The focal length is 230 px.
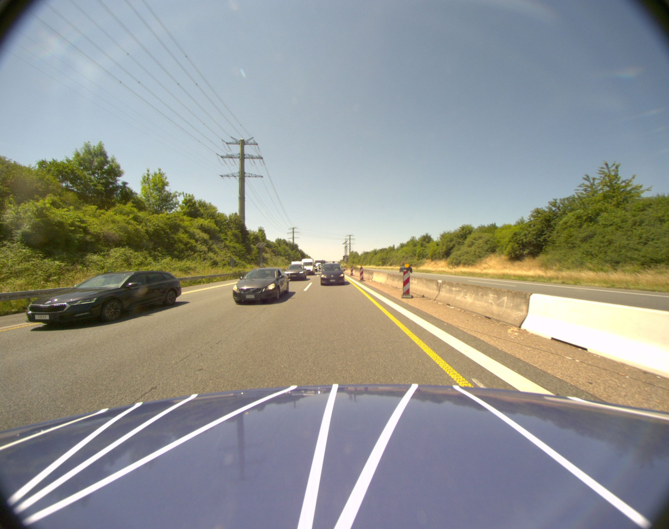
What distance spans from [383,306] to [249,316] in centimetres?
478

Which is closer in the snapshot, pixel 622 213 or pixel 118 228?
pixel 118 228

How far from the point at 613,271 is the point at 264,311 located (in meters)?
28.9

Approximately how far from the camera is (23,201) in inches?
682

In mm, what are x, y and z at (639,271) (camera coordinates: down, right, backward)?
(368, 23744, -18394)

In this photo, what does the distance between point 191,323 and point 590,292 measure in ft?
71.8

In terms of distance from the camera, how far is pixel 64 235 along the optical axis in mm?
15246

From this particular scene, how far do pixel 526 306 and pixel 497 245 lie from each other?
42.1 metres

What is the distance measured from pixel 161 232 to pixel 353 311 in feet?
89.6

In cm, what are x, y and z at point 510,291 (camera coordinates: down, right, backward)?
(150, 1084, -1456)

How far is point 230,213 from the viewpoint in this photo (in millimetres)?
55762

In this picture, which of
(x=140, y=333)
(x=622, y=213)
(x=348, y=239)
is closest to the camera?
(x=140, y=333)

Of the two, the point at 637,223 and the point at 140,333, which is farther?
the point at 637,223

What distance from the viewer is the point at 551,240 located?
91.1 feet

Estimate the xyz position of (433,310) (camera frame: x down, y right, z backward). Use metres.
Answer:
(1.48, 3.34, -8.02)

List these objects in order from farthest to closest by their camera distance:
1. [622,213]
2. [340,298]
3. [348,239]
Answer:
[348,239] → [622,213] → [340,298]

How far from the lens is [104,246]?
19470mm

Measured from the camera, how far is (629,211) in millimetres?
22685

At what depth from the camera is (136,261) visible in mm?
19664

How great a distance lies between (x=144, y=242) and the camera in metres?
22.6

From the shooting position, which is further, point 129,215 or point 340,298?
point 129,215

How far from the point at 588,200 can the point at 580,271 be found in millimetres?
11132

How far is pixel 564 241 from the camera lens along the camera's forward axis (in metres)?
26.7
